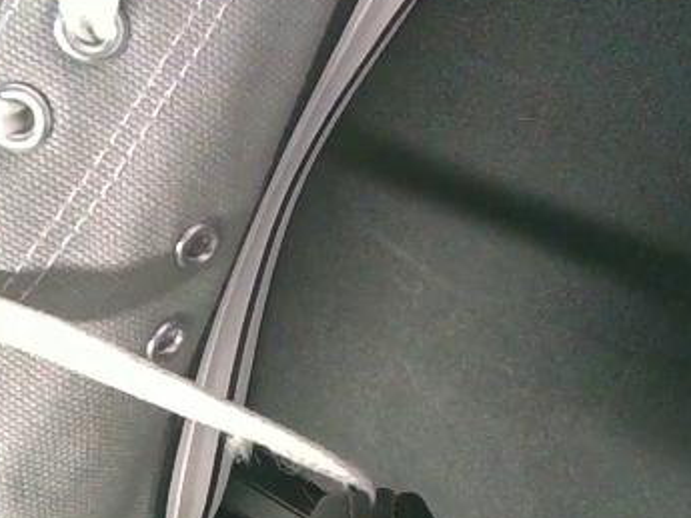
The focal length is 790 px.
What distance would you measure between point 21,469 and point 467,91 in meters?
0.102

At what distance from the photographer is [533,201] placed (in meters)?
0.145

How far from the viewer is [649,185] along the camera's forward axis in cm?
13.6

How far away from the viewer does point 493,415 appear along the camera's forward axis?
0.501 ft

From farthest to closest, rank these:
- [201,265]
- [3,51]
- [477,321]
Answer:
[477,321]
[201,265]
[3,51]

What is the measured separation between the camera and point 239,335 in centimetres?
15.8

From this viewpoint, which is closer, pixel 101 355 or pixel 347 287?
pixel 101 355

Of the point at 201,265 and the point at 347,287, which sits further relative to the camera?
the point at 347,287

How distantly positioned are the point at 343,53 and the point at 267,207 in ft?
0.100

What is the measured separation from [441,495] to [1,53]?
0.375ft

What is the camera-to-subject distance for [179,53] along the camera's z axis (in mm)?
112

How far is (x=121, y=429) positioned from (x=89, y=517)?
19mm

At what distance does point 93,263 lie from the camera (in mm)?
121

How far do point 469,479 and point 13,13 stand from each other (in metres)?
0.116

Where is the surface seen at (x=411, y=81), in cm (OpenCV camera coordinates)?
(1.3, -3.4, 15.1)

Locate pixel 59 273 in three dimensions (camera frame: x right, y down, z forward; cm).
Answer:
(-4.4, 0.2, 12.0)

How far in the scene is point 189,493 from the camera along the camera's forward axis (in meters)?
0.159

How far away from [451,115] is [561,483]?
0.241 feet

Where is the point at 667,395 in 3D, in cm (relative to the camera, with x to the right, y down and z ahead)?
(5.8, 2.4, 14.0)

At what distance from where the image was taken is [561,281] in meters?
0.144

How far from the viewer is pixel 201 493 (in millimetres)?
163

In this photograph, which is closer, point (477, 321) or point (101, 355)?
point (101, 355)

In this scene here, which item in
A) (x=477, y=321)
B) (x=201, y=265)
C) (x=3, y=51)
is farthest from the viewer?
(x=477, y=321)
